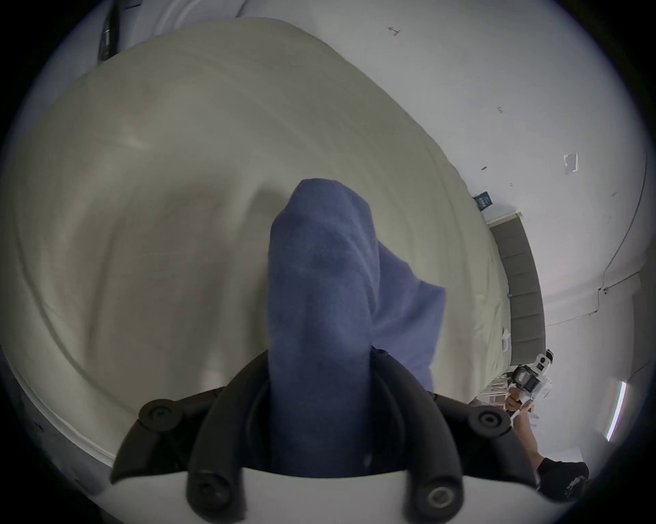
the spot at (232, 302) distance to camera: 11.8 centimetres.
distance from camera to the spot at (490, 280): 67.3 centimetres.
additional distance the spot at (353, 124) beyond the spot at (204, 371): 19.4 centimetres.
depth to the spot at (179, 263): 10.2 centimetres.
deeper of the spot at (487, 267) and the spot at (371, 381): The spot at (487, 267).
distance the spot at (353, 124) to the spot at (232, 302): 34.2 centimetres.
the spot at (179, 263) to the spot at (204, 371) dist: 7.2 centimetres.
